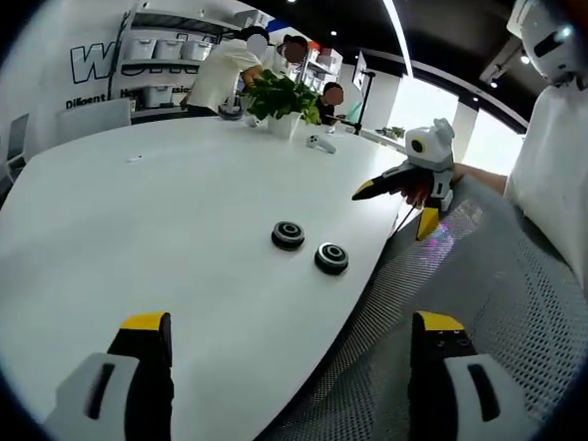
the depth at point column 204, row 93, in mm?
1184 millimeters
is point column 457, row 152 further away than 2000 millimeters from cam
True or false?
true
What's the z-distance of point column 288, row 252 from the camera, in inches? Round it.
11 inches
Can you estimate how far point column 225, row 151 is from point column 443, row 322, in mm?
629 millimeters
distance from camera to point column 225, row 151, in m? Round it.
0.58 meters
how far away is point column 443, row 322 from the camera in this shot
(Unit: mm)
80 millimeters
